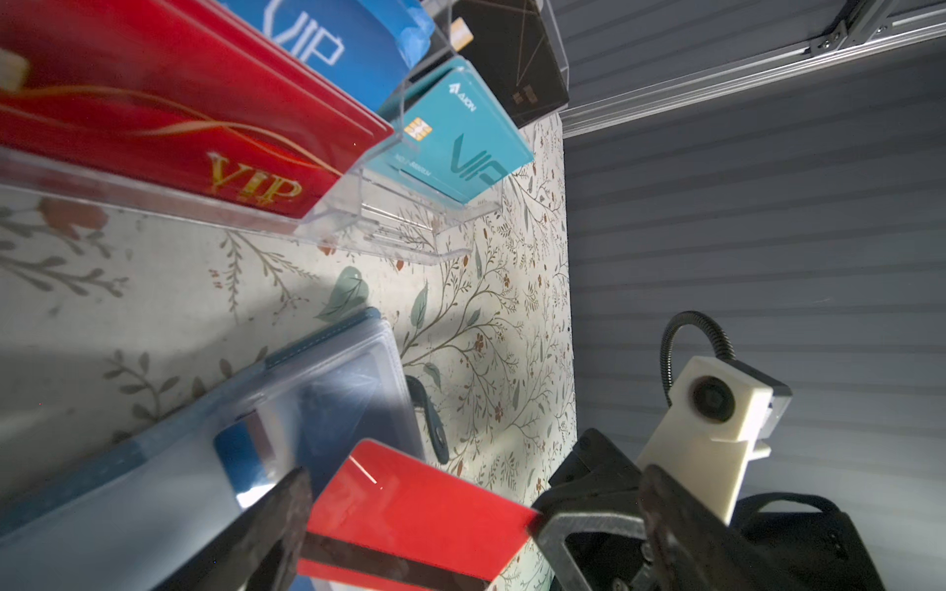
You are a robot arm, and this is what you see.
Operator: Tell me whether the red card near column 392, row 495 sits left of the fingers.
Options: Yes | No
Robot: Yes
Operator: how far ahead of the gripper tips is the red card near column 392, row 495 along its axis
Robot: 0.4in.
